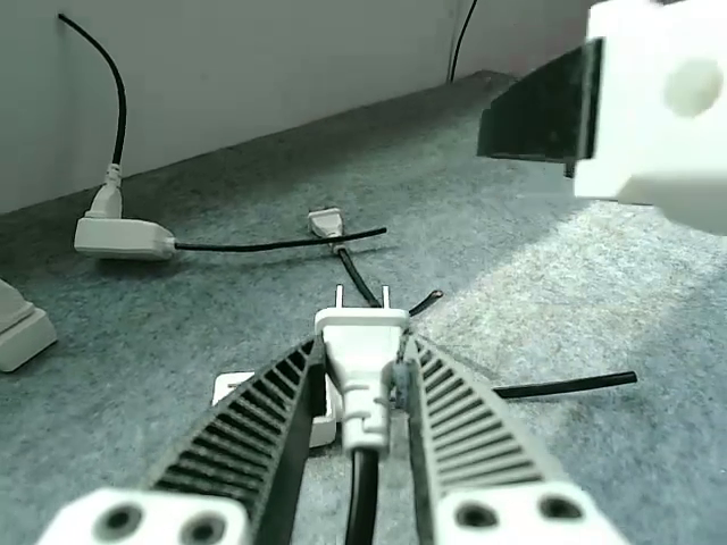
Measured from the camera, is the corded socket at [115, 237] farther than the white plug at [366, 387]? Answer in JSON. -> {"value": true}
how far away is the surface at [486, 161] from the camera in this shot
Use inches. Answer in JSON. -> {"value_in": 17.3}
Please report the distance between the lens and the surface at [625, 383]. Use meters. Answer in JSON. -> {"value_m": 0.236}
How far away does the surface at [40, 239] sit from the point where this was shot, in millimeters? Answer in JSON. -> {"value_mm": 340}
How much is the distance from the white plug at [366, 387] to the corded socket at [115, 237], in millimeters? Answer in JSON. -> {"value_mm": 240}
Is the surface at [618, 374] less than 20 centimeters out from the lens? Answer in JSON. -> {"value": false}
